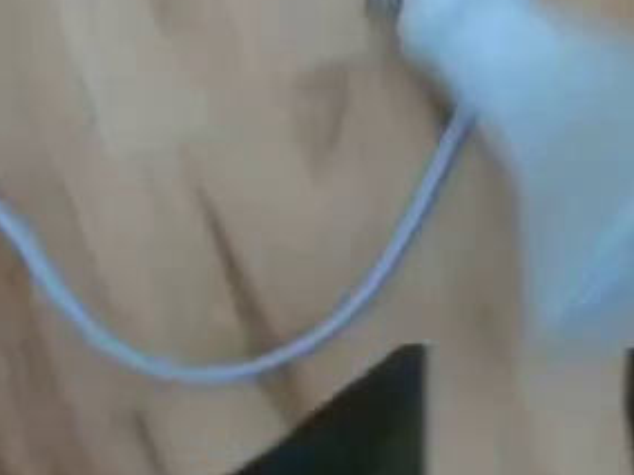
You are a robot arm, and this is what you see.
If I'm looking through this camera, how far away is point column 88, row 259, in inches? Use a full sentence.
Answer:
The distance between the lens and point column 88, row 259 is 8.0 in.
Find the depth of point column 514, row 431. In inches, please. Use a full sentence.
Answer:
Seen from the camera, point column 514, row 431 lies at a depth of 7.9 in.
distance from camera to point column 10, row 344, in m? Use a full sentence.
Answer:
Relative to the camera, point column 10, row 344 sits at a depth of 0.202 m.
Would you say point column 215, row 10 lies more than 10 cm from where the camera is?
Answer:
Yes.
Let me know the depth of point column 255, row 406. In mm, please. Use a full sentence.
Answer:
Point column 255, row 406 sits 201 mm from the camera.
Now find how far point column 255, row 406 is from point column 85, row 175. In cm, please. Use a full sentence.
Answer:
The segment joining point column 85, row 175 and point column 255, row 406 has a length of 7.5 cm.
